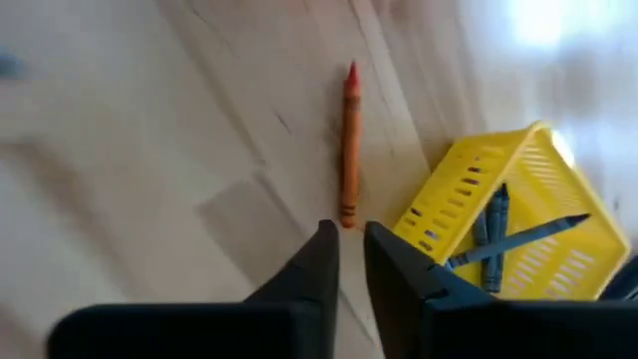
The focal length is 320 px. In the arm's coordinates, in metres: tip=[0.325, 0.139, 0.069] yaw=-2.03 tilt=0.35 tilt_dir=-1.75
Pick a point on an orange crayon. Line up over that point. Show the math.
Orange crayon: pixel (351, 131)
Spot straight below the gripper: (298, 179)
Error right in the image: about 0.031 m
Error up in the image: about 0.025 m
Image right, in the arm's axes = (cos(yaw), sin(yaw)) = (cos(-2.03), sin(-2.03)) = (-0.443, -0.896)
Image up, in the arm's axes = (-sin(yaw), cos(yaw)) = (0.896, -0.443)
Move = error right * image right + error up * image up = 0.031 * (-0.443, -0.896) + 0.025 * (0.896, -0.443) = (0.009, -0.039) m
New position = tip + move = (0.325, 0.139) + (0.009, -0.039) = (0.334, 0.100) m
Length of the move = sqrt(0.009^2 + (-0.039)^2) = 0.040 m
Lined up to begin with (within 0.02 m)? 0.040 >= 0.02, so no
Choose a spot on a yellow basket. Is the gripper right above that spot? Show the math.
Yellow basket: pixel (561, 267)
Spot straight below the gripper: (298, 179)
Error right in the image: about 0.199 m
Error up in the image: about -0.082 m
Image right, in the arm's axes = (cos(yaw), sin(yaw)) = (cos(-2.03), sin(-2.03)) = (-0.443, -0.896)
Image up, in the arm's axes = (-sin(yaw), cos(yaw)) = (0.896, -0.443)
Move = error right * image right + error up * image up = 0.199 * (-0.443, -0.896) + (-0.082) * (0.896, -0.443) = (-0.162, -0.142) m
New position = tip + move = (0.325, 0.139) + (-0.162, -0.142) = (0.163, -0.003) m
Length of the move = sqrt((-0.162)^2 + (-0.142)^2) = 0.215 m
Lined up (within 0.02 m)? 0.215 >= 0.02, so no
